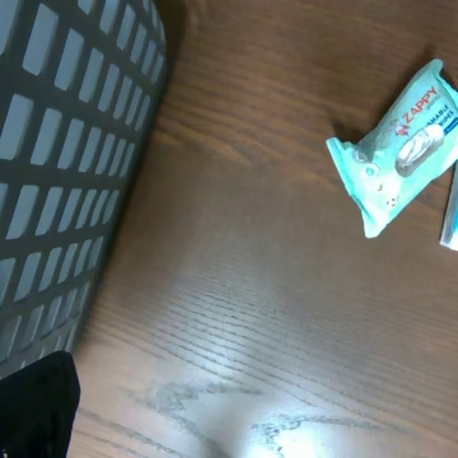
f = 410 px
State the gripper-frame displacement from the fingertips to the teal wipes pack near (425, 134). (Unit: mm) right 110 millimetres / up 4 millimetres / forward 226 millimetres
